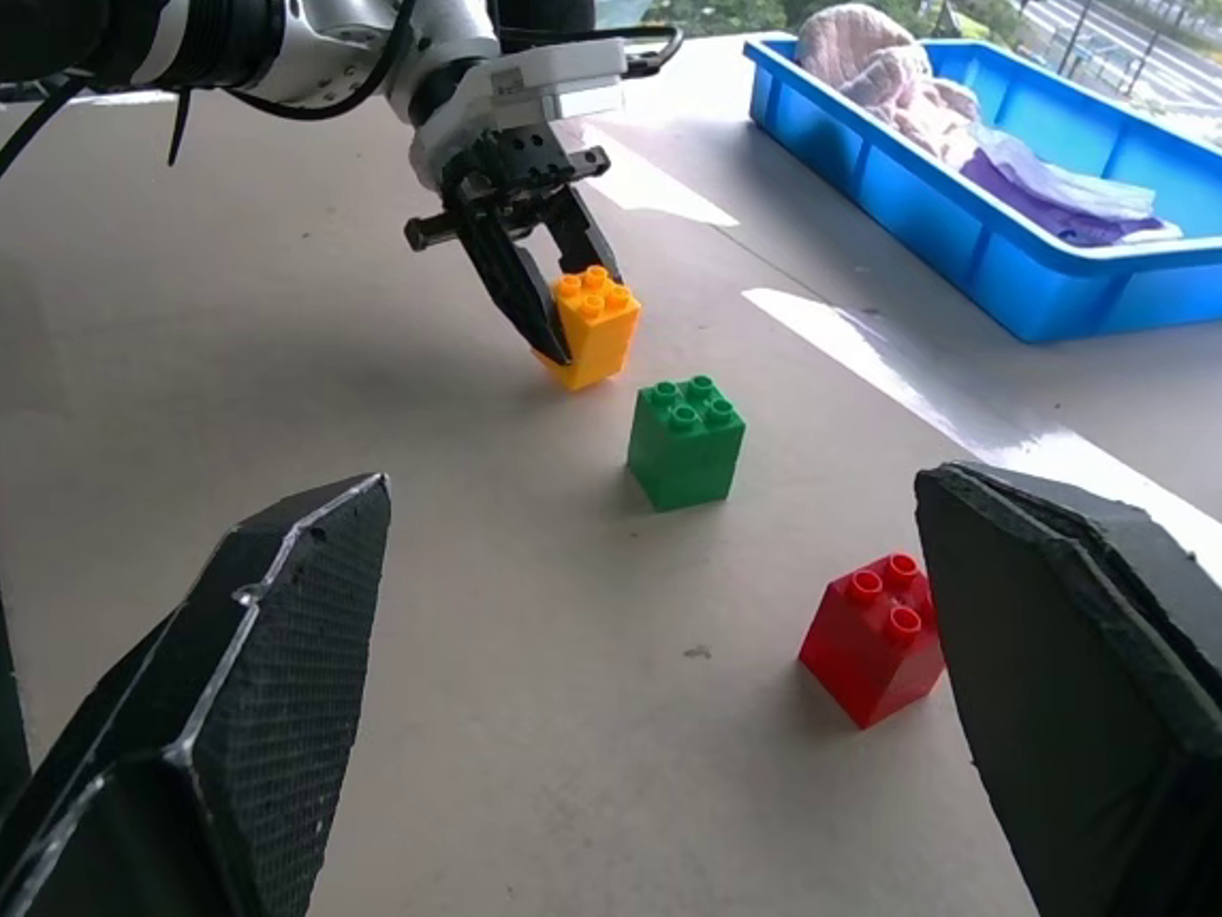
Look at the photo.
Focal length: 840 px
- Find the depth of the green cube located at (688, 430). Use a full sentence.
- Seen from the camera, the green cube located at (688, 430) lies at a depth of 30.8 cm.
- Find the true width of the green cube located at (688, 430). Use a full sentence.
- The width of the green cube located at (688, 430) is 4.6 cm.
- The small yellow plastic brick or the red cube located at (874, 650), which one's closer? Use a full sentence.
- Measured from the camera, the closer of the red cube located at (874, 650) and the small yellow plastic brick is the red cube.
